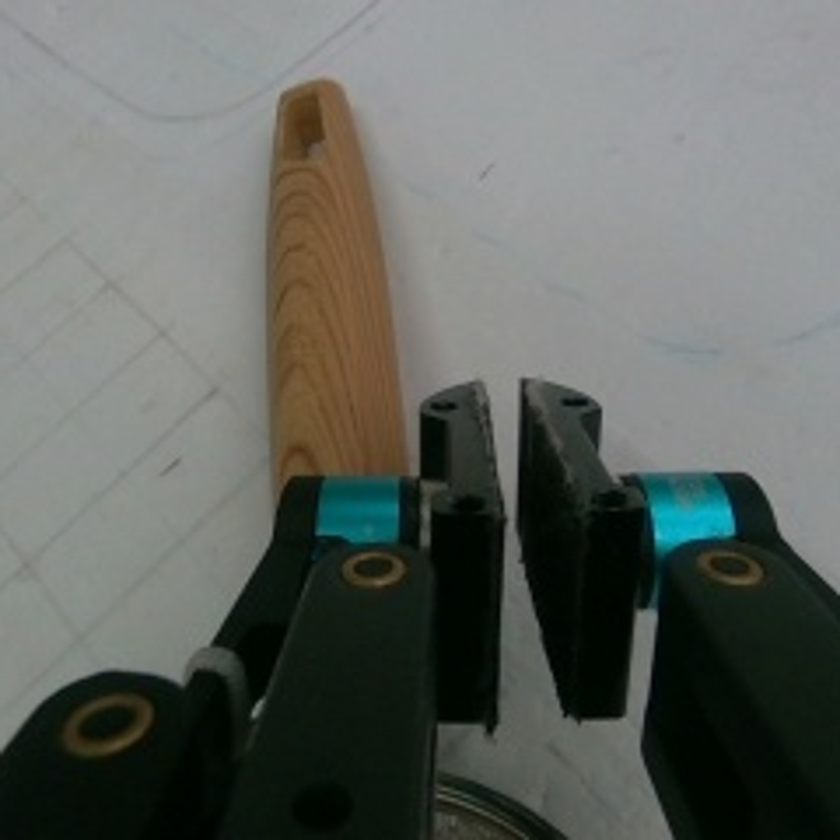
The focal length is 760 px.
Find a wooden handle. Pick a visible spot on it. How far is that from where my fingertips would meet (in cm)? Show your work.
Where the fingertips would meet: pixel (484, 462), depth ≈ 11.2 cm
Wooden handle: pixel (334, 355), depth ≈ 13.1 cm
Forward = object depth - fingertip depth = 13.1 - 11.2 = 1.9 cm
Right of the fingertips ≈ -2.4 cm
Down from the fingertips ≈ -1.7 cm
Distance = sqrt(forward^2 + right^2 + down^2) = sqrt(1.9^2 + (-2.4)^2 + (-1.7)^2) = 3.5 cm
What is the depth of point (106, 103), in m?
0.189
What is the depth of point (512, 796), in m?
0.111
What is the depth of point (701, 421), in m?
0.130
